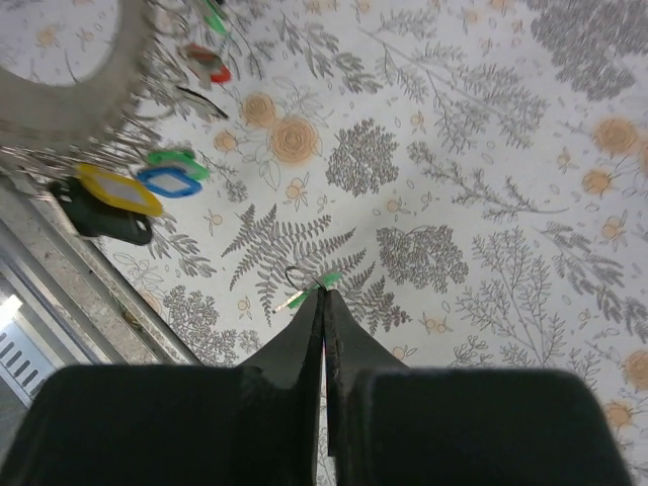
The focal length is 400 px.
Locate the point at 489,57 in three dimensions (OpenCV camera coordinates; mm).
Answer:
(130, -153, 316)

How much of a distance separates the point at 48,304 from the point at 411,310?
30.6 cm

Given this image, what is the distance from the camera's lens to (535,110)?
309 mm

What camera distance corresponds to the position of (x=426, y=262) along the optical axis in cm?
30.9

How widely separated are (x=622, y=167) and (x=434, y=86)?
0.512 ft

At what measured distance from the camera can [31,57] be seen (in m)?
0.35

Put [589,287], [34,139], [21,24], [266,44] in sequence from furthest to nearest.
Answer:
[21,24] > [266,44] > [589,287] > [34,139]

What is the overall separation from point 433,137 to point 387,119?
40 mm

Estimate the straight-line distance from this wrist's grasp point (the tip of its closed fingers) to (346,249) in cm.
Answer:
16.8

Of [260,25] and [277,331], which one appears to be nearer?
[277,331]

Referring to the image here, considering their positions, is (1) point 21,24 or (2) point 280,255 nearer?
(2) point 280,255

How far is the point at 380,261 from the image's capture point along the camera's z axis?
0.31 m

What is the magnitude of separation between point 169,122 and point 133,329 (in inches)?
7.01

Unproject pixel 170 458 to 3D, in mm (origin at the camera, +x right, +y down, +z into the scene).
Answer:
(-12, 16, 30)

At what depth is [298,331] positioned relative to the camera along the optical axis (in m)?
0.10

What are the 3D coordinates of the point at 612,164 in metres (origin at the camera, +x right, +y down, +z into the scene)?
(0.218, -0.064, 0.301)

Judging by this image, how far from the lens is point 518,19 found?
1.037ft

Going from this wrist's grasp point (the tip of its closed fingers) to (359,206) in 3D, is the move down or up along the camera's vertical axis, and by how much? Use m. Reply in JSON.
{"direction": "up", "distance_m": 0.052}

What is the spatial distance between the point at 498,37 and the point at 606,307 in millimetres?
227

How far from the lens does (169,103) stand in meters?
0.34

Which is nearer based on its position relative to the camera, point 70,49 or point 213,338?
point 213,338

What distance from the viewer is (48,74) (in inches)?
13.89

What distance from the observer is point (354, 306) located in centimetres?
31.1

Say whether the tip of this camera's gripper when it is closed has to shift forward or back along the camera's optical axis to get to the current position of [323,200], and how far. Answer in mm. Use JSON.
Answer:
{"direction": "forward", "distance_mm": 171}

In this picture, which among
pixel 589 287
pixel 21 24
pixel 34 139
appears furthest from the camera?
pixel 21 24

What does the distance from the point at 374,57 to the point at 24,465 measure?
1.141ft

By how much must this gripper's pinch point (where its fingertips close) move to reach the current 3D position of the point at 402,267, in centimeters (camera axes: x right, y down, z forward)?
(5.9, -0.3, 16.1)
